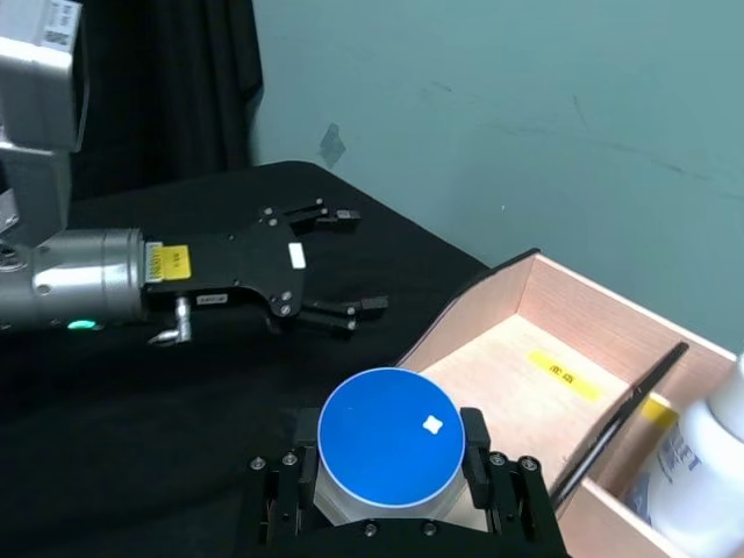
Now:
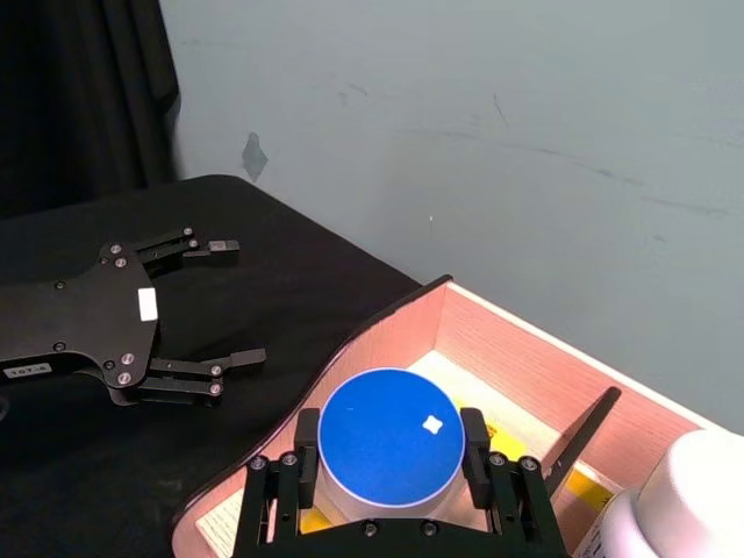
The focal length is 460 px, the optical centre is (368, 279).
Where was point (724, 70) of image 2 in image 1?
out of view
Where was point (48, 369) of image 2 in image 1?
[225, 299]
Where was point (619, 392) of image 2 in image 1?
[686, 346]
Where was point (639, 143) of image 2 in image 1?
[711, 142]
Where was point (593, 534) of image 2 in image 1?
[671, 430]
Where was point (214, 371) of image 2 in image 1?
[349, 311]
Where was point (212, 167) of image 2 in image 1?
[290, 154]
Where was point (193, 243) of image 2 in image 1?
[324, 211]
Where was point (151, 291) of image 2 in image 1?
[299, 245]
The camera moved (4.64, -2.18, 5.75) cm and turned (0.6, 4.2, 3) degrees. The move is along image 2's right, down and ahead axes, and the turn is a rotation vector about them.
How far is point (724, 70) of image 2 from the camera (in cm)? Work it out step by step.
Match in image 1: out of view, so can't triangulate
Estimated depth: about 27.4 cm
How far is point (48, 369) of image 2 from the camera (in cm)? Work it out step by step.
Match in image 1: (225, 299)
Lens distortion: small
Corrected for the turn = (225, 299) rotated by (-0.6, -4.2, -3) degrees = (188, 313)
Shift in x = 188 - 48 = 140 px
Pixels from centre = 188 - 368 = -180 px
Depth = (focal length * move right - pixels from centre * move ahead) / shift = (460 * 4.64 - (-180) * 5.75) / 140 = (2134.4 - (-1035)) / 140 = 3169.4 / 140 = 22.6 cm
